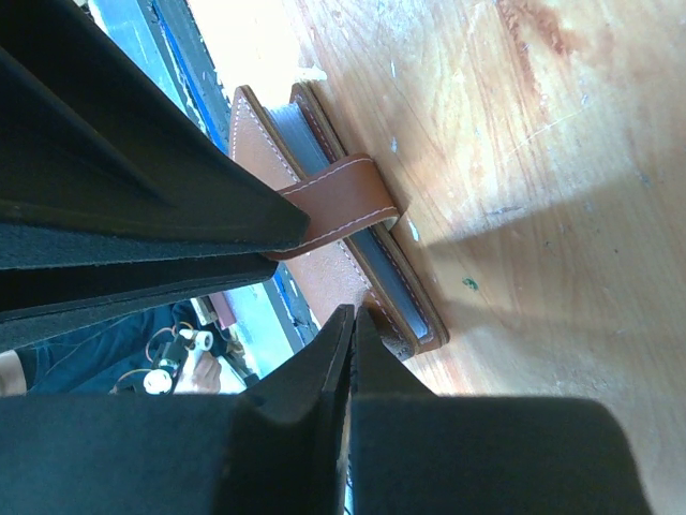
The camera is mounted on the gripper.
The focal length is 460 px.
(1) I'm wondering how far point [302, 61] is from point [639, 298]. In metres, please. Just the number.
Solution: 0.130
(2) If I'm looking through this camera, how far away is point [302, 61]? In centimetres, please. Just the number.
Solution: 16.1
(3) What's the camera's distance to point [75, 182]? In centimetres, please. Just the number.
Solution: 9.2
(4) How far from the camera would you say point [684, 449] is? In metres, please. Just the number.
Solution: 0.082
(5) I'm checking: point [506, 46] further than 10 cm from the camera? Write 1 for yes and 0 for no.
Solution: 0
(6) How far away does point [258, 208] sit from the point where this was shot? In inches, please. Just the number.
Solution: 4.5
